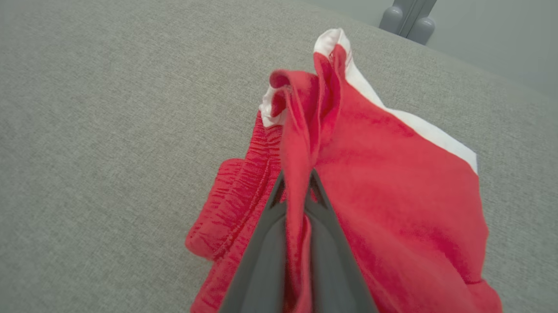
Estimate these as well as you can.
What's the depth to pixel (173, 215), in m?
About 0.165 metres from the camera.
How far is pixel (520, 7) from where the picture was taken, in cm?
I'd say 35.4 centimetres.
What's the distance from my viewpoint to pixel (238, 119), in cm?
Roughly 19.4 centimetres from the viewpoint.
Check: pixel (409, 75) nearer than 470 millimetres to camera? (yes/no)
yes
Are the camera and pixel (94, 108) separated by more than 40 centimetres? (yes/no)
no
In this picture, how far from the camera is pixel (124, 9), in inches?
It's 10.2 inches away.
